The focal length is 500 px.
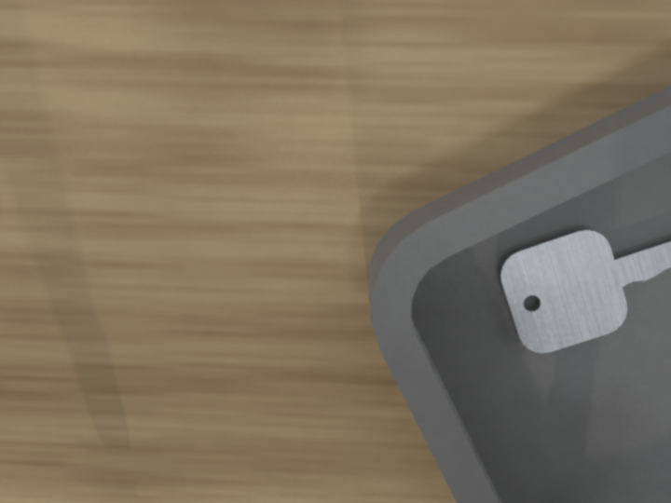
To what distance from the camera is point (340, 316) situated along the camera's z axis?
12.6 cm

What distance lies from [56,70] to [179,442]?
98mm

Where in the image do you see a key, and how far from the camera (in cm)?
(573,287), 11.6 cm

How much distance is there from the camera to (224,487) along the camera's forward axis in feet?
0.440

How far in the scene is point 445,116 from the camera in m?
0.118

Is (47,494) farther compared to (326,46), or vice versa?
(47,494)

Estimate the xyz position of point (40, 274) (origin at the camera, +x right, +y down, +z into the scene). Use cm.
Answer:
(-7.5, 0.6, 12.7)

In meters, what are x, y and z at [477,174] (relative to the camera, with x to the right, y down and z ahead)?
(0.034, -0.018, 0.119)

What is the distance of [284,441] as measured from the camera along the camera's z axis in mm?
131

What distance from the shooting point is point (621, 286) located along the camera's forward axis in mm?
115

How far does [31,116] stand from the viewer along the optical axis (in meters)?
0.122

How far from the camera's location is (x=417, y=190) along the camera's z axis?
0.120m

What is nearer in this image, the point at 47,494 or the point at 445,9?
the point at 445,9

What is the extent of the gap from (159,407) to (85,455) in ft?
0.083

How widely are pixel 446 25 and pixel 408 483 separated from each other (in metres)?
0.114

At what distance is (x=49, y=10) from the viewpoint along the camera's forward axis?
11.8 centimetres

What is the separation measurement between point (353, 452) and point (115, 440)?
6.3 centimetres
